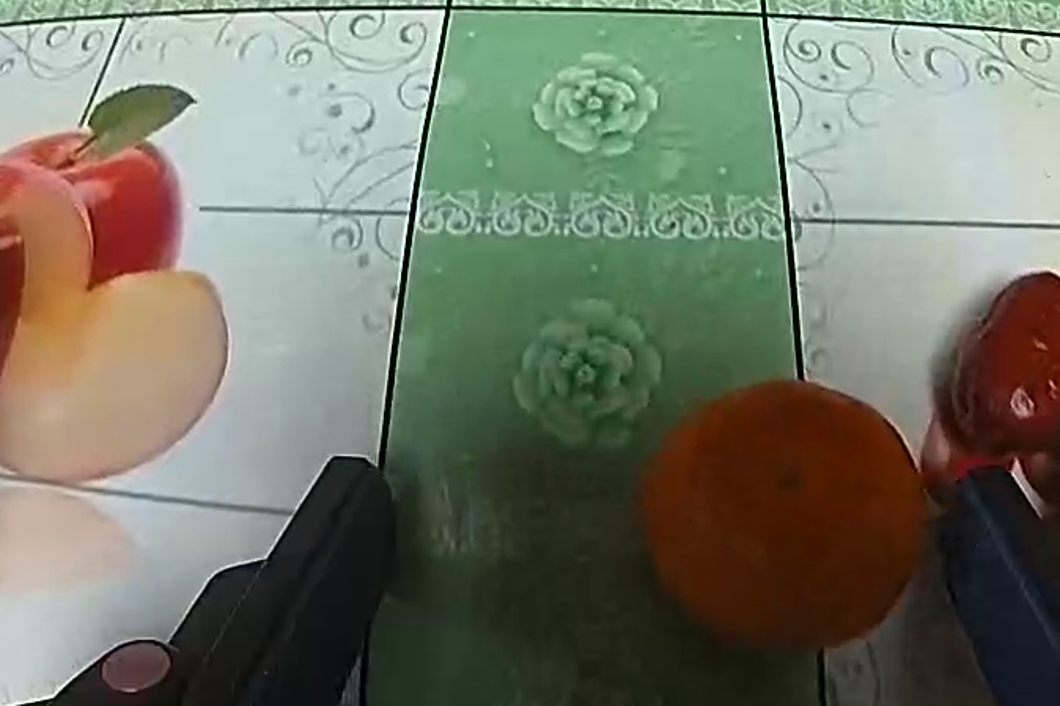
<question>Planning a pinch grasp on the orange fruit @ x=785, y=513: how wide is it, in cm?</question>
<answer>~3.3 centimeters</answer>
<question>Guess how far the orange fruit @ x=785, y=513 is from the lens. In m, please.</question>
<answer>~0.104 meters</answer>
